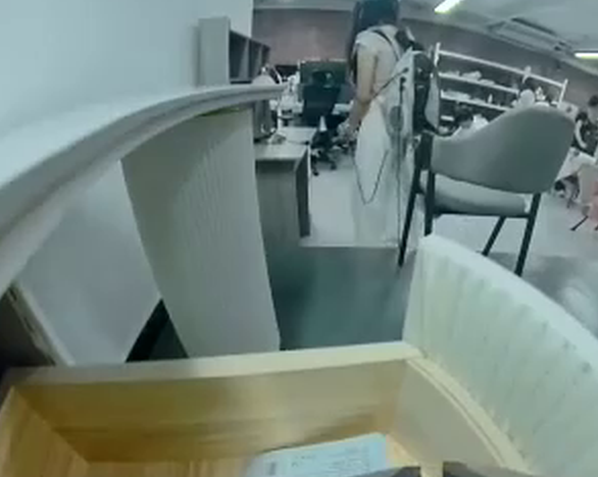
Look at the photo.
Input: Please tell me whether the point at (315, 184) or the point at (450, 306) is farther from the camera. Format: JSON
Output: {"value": "point at (315, 184)"}
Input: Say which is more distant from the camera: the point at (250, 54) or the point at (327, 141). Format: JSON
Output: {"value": "point at (327, 141)"}
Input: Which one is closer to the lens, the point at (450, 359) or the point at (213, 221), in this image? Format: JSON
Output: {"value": "point at (450, 359)"}
